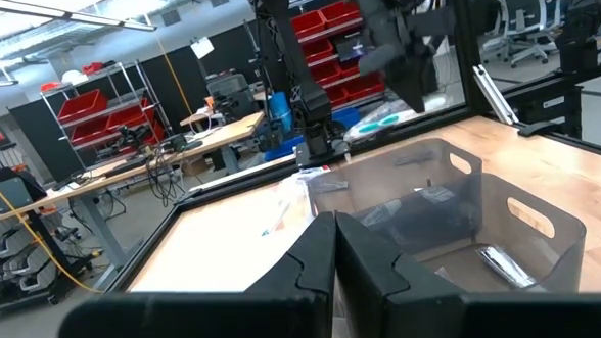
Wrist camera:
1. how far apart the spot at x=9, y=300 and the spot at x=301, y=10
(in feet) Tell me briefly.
Close to 14.0 feet.
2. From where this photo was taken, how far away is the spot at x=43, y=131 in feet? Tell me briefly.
Depth: 15.0 feet.
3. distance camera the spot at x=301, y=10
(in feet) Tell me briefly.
It's roughly 14.4 feet from the lens.
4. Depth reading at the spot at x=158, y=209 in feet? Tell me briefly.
Estimated at 12.2 feet.
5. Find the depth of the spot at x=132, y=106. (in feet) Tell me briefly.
I'd estimate 14.8 feet.
